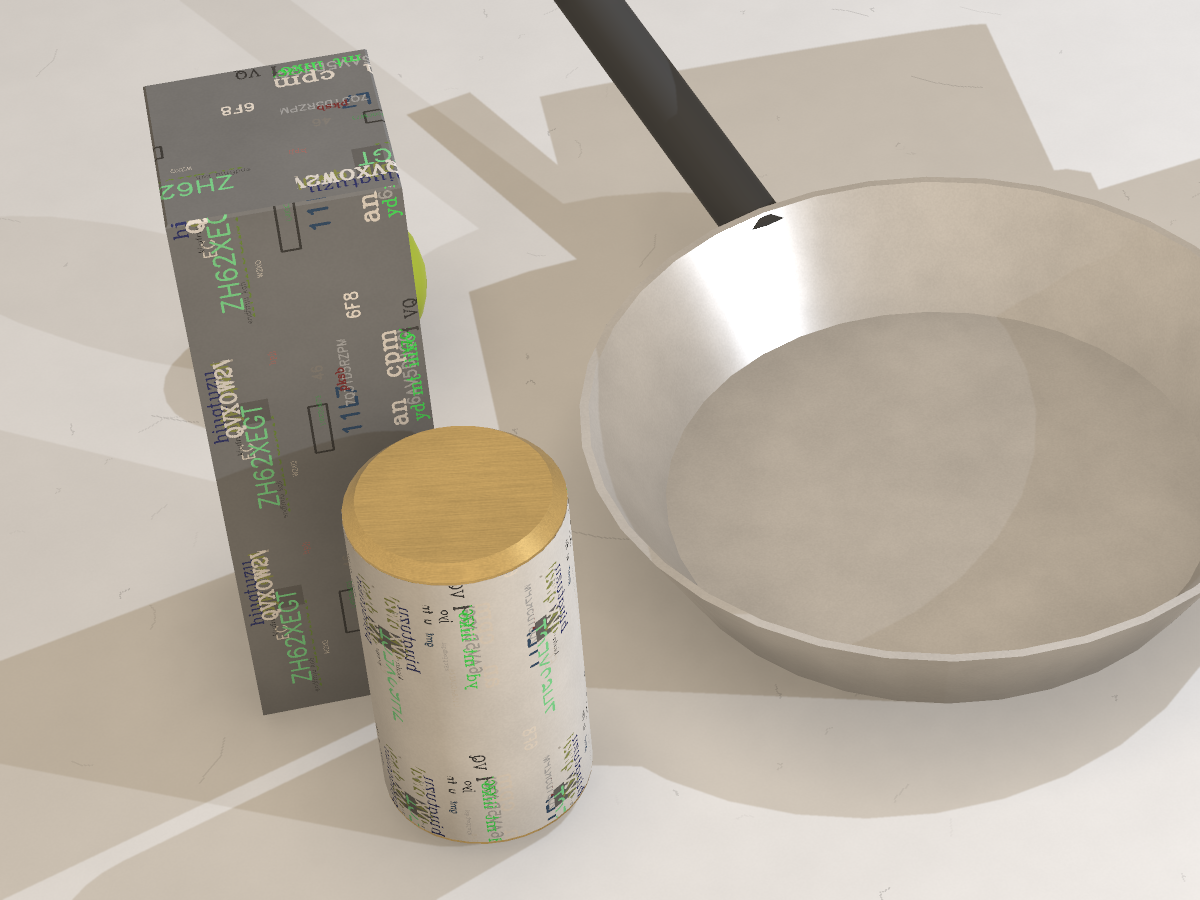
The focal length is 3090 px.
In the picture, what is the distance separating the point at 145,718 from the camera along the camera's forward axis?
1005 mm

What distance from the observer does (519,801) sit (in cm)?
94.1

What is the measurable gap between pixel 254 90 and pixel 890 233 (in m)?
0.294

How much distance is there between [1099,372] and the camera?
3.587ft

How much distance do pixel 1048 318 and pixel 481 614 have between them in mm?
314

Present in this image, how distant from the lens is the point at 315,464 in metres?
0.934

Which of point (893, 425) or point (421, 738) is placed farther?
point (893, 425)

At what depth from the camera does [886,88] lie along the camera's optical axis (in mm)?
1232

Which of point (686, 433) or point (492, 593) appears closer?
point (492, 593)

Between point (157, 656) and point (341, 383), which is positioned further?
point (157, 656)

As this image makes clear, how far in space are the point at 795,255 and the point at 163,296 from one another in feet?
0.790

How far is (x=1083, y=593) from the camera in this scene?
101.4 centimetres

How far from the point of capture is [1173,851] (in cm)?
93.8

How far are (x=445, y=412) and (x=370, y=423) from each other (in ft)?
0.585

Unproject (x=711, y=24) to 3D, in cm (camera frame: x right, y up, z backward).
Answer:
(4.6, 17.5, -127.1)

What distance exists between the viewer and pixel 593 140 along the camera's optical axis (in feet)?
3.997

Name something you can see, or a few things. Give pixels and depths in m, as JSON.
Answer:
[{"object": "can", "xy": [471, 631], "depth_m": 0.888}]

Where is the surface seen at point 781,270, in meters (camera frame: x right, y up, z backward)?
(0.065, 0.065, -1.112)
